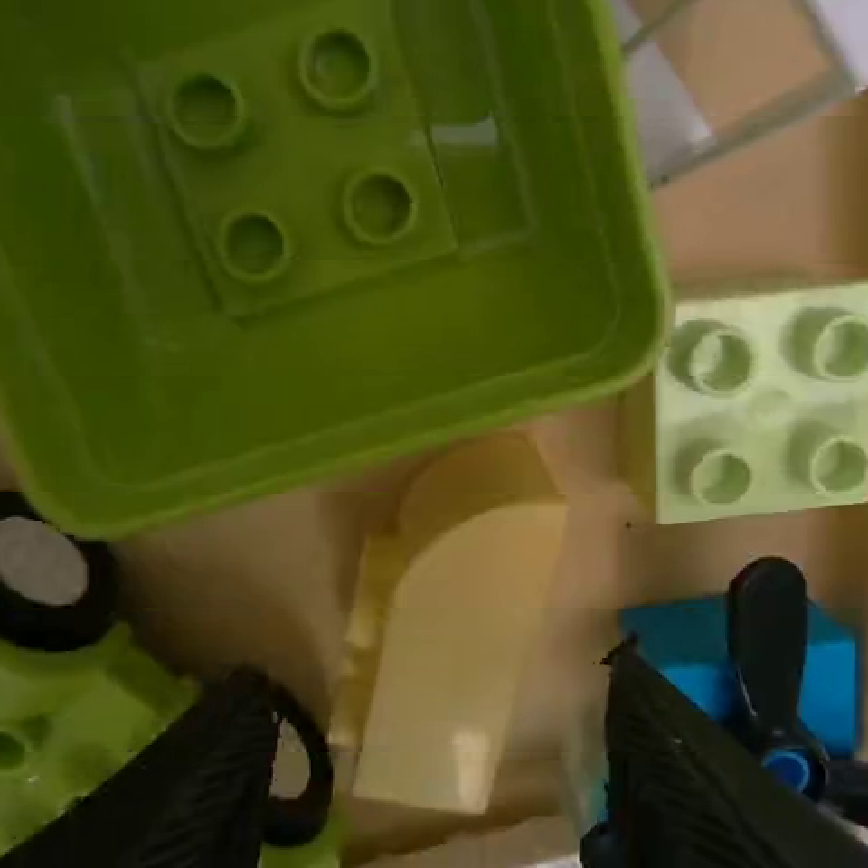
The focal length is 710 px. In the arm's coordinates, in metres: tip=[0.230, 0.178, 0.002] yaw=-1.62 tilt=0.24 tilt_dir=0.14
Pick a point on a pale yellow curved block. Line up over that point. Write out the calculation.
Pale yellow curved block: at (462, 653)
Where the gripper would land: (440, 697)
Error right in the image ≈ 0.003 m
Error up in the image ≈ 0.007 m
Image right, in the arm's axes = (cos(yaw), sin(yaw)) = (cos(-1.62), sin(-1.62)) = (-0.049, -0.999)
Image up, in the arm's axes = (-sin(yaw), cos(yaw)) = (0.999, -0.049)
Move = error right * image right + error up * image up = 0.003 * (-0.049, -0.999) + 0.007 * (0.999, -0.049) = (0.007, -0.003) m
Goal = tip + move = (0.230, 0.178) + (0.007, -0.003) = (0.237, 0.175) m
Length of the move = sqrt(0.007^2 + (-0.003)^2) = 0.008 m
Lined up already (within 0.02 m)? 0.008 < 0.02, so yes
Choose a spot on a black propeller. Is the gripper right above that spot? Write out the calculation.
Black propeller: at (773, 688)
Where the gripper would land: (440, 697)
Error right in the image ≈ 0.048 m
Error up in the image ≈ -0.004 m
Image right, in the arm's axes = (cos(yaw), sin(yaw)) = (cos(-1.62), sin(-1.62)) = (-0.049, -0.999)
Image up, in the arm's axes = (-sin(yaw), cos(yaw)) = (0.999, -0.049)
Move = error right * image right + error up * image up = 0.048 * (-0.049, -0.999) + (-0.004) * (0.999, -0.049) = (-0.006, -0.048) m
Goal = tip + move = (0.230, 0.178) + (-0.006, -0.048) = (0.224, 0.130) m
Length of the move = sqrt((-0.006)^2 + (-0.048)^2) = 0.048 m
Lined up (within 0.02 m)? 0.048 >= 0.02, so no
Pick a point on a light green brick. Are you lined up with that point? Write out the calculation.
Light green brick: at (773, 398)
Where the gripper would land: (440, 697)
Error right in the image ≈ 0.045 m
Error up in the image ≈ 0.039 m
Image right, in the arm's axes = (cos(yaw), sin(yaw)) = (cos(-1.62), sin(-1.62)) = (-0.049, -0.999)
Image up, in the arm's axes = (-sin(yaw), cos(yaw)) = (0.999, -0.049)
Move = error right * image right + error up * image up = 0.045 * (-0.049, -0.999) + 0.039 * (0.999, -0.049) = (0.037, -0.047) m
Goal = tip + move = (0.230, 0.178) + (0.037, -0.047) = (0.267, 0.131) m
Length of the move = sqrt(0.037^2 + (-0.047)^2) = 0.060 m
Lined up (within 0.02 m)? 0.060 >= 0.02, so no
